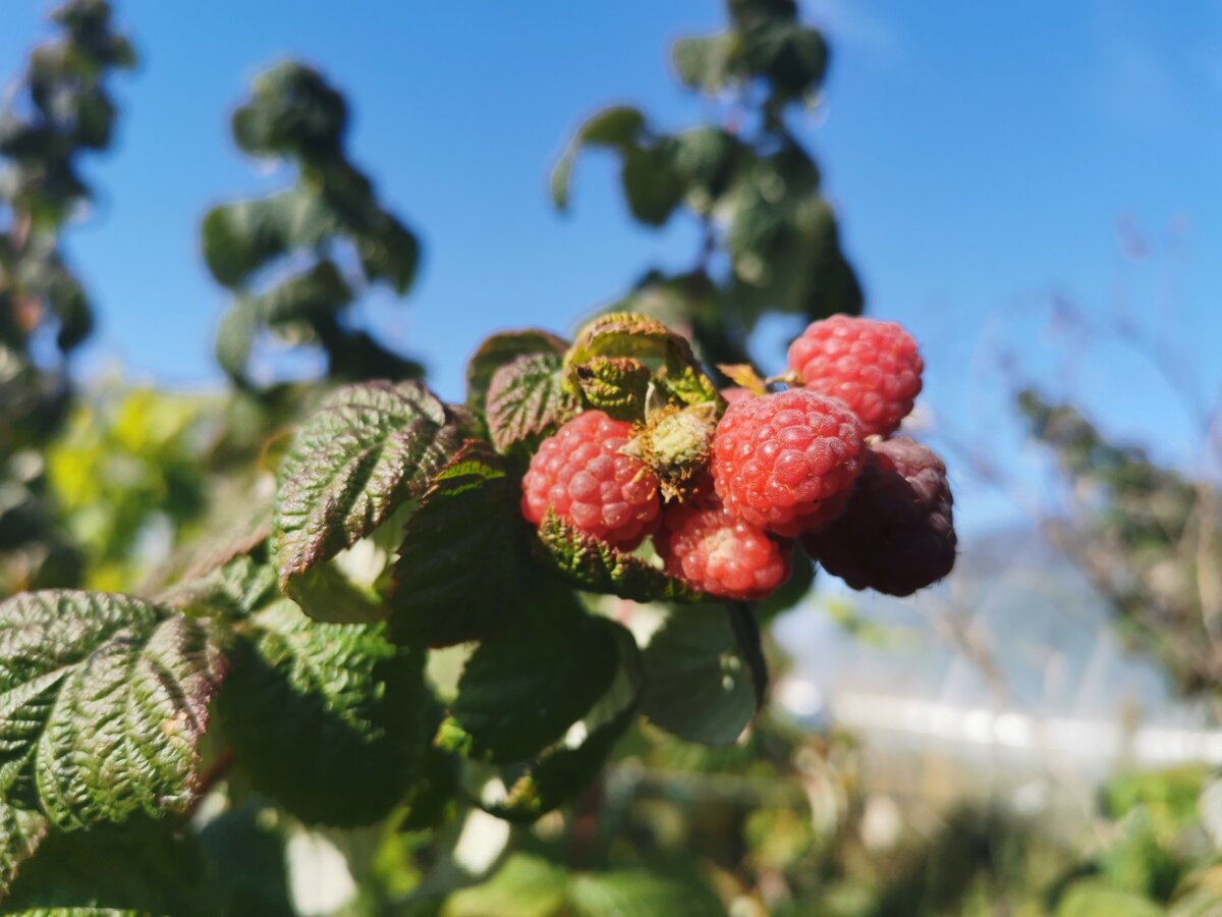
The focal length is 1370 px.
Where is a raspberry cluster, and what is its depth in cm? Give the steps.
Location: (768, 473)
Edge pixels: (521, 499), (940, 459)
Apparent span = √((940 - 521)² + (499 - 459)²) = 421 px
Real span ≈ 5.3 cm
Depth = focal length · real span / apparent span = 1370 · 5.3 / 421 = 17.2 cm
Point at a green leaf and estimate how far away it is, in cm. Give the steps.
Location: (323, 714)
Edge pixels: (250, 618), (393, 805)
Apparent span = √((393 - 250)² + (805 - 618)²) = 235 px
Real span ≈ 3.2 cm
Depth = focal length · real span / apparent span = 1370 · 3.2 / 235 = 18.7 cm
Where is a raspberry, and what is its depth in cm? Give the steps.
Location: (892, 524)
Edge pixels: (857, 588), (930, 450)
Apparent span = √((930 - 857)² + (588 - 450)²) = 156 px
Real span ≈ 2.0 cm
Depth = focal length · real span / apparent span = 1370 · 2.0 / 156 = 17.6 cm
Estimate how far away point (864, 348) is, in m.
0.19
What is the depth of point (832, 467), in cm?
16.4
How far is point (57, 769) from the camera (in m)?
0.17
